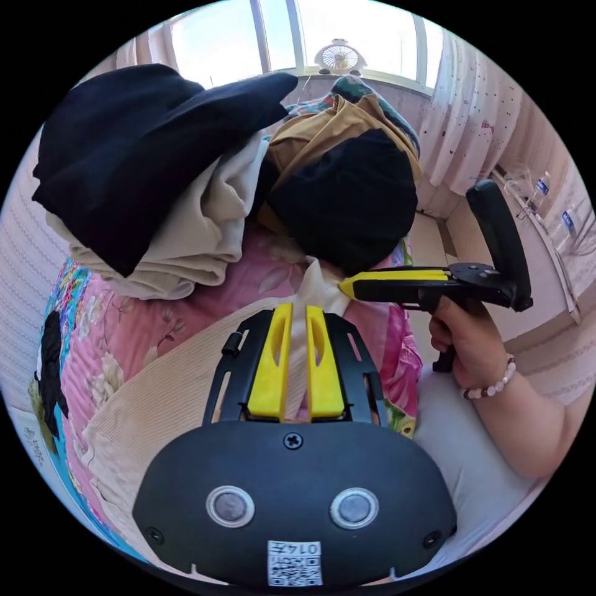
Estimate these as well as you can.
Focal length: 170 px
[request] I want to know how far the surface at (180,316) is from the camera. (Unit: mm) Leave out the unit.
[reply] 259
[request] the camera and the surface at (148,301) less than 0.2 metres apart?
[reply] no
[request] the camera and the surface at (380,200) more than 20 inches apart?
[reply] no
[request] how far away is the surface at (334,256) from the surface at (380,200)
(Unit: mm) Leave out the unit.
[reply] 134
